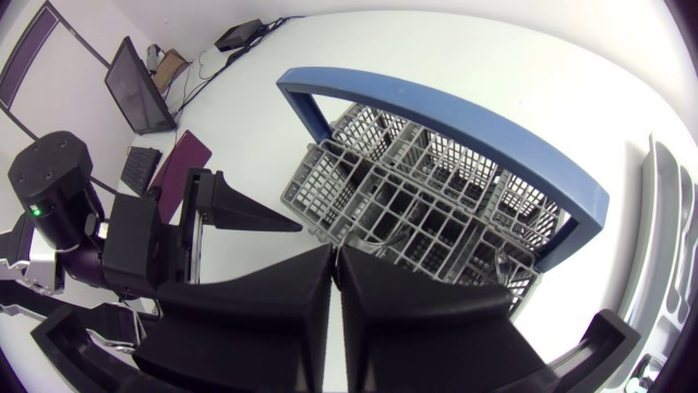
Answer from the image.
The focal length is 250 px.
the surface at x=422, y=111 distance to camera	9 cm
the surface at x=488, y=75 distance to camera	34 cm
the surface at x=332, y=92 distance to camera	12 cm
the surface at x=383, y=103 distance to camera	10 cm
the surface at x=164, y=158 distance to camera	66 cm
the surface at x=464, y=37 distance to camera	40 cm
